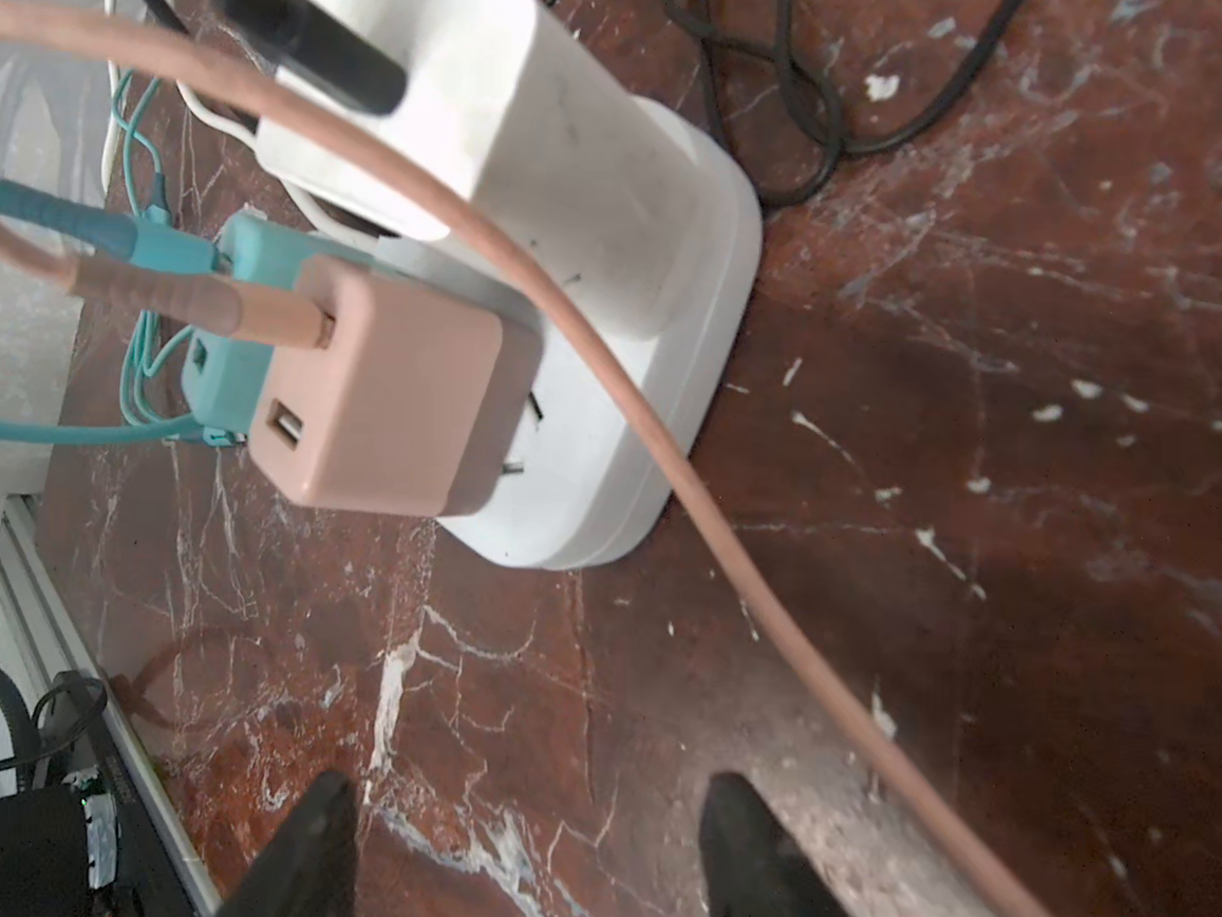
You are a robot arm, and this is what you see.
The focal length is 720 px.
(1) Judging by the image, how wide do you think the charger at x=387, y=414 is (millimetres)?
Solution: Looks like 49 mm.
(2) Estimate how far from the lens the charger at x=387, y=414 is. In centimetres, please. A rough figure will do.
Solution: I'd estimate 13 cm.
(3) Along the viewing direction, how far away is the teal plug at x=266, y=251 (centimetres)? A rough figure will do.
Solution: Looks like 14 cm.
